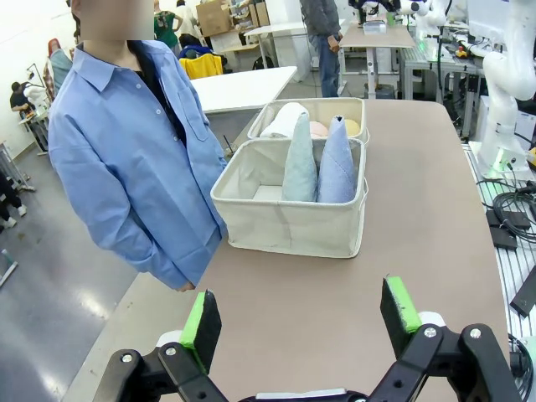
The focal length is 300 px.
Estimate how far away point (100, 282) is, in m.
1.840
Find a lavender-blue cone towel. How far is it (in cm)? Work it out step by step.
Pixel: (337, 183)
Edges: (322, 159), (352, 160)
Apparent span = √((352 - 322)² + (160 - 159)²) = 30 px
True span ≈ 6.0 cm
Depth = focal length · true span / apparent span = 300 · 6.0 / 30 = 60.0 cm
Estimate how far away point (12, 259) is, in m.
2.143
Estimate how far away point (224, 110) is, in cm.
137.3
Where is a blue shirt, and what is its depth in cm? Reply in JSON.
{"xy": [138, 188], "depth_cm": 51.5}
